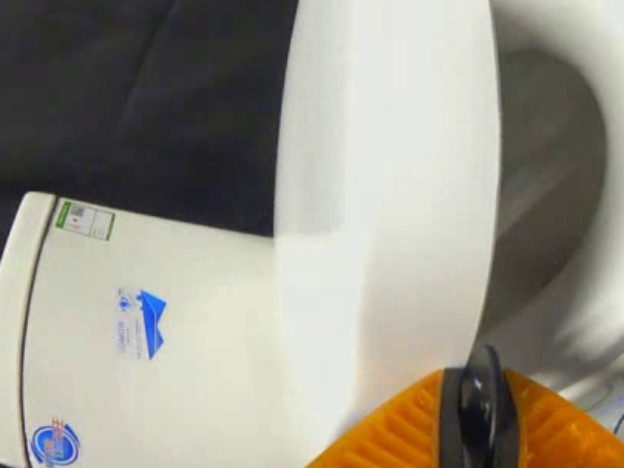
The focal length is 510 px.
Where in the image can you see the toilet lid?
(390, 135)

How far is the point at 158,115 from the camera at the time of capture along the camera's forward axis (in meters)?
0.885

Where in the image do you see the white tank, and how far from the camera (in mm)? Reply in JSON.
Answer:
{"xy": [147, 351], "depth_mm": 427}

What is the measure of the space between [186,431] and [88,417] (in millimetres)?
84

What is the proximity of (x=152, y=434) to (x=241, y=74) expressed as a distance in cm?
68.0

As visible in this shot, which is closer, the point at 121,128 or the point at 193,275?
the point at 193,275

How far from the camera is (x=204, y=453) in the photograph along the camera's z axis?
0.378 m

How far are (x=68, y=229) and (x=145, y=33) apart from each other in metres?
0.449

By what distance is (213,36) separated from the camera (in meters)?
0.771

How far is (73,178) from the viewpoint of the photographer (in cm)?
97.5

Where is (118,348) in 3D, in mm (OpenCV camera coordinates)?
(-178, 117, 418)

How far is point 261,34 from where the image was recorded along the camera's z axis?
78.0 cm

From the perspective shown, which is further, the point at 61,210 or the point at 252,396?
the point at 61,210

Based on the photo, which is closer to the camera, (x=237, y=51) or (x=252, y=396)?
(x=252, y=396)

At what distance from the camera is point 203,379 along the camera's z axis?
1.402ft

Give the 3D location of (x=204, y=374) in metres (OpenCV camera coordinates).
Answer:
(-0.102, 0.142, 0.431)

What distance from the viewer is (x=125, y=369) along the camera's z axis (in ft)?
1.336

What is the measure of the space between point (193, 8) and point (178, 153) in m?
0.332

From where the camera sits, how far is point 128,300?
0.456 meters
